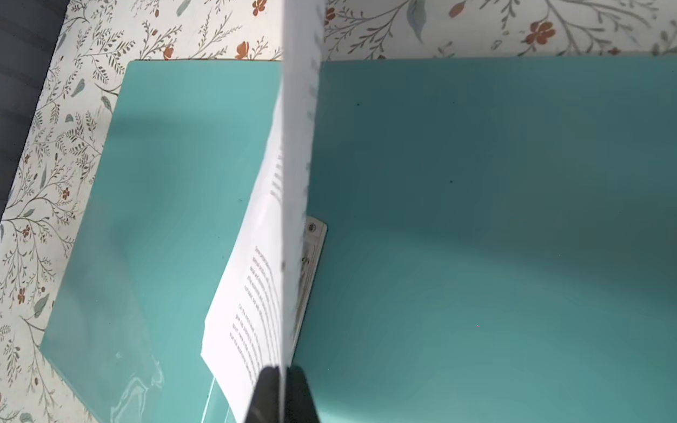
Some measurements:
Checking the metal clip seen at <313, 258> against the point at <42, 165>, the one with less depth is the metal clip seen at <313, 258>.
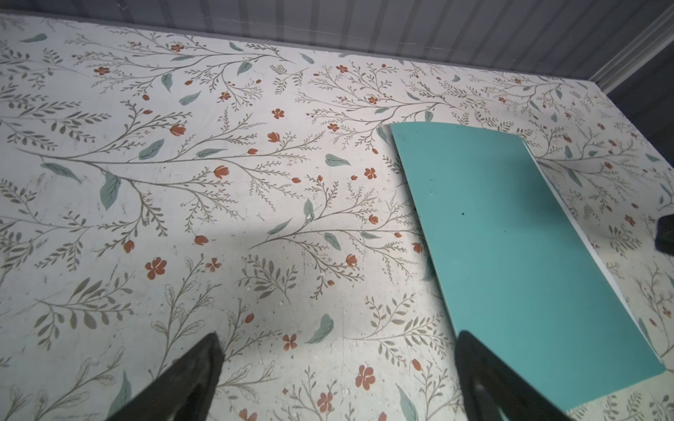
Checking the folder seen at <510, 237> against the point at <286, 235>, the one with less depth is the point at <286, 235>.
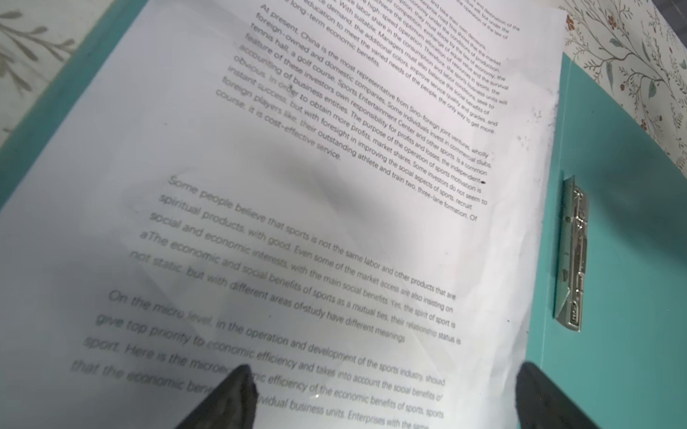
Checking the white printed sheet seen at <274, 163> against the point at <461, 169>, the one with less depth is the white printed sheet seen at <274, 163>.
